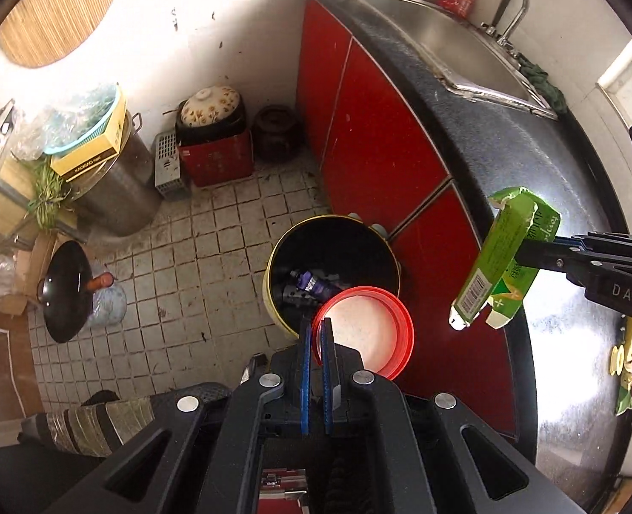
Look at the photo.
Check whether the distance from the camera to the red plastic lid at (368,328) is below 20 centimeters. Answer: Yes
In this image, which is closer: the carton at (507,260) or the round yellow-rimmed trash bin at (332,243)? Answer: The carton is in front.
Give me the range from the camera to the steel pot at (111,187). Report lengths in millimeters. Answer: Depth: 635 millimeters.
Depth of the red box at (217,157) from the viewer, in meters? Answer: Roughly 0.844 meters.
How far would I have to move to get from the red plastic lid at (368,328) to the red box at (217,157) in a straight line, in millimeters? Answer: Estimated: 907 millimeters.
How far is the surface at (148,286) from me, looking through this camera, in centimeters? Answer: 85.1 centimeters, roughly.
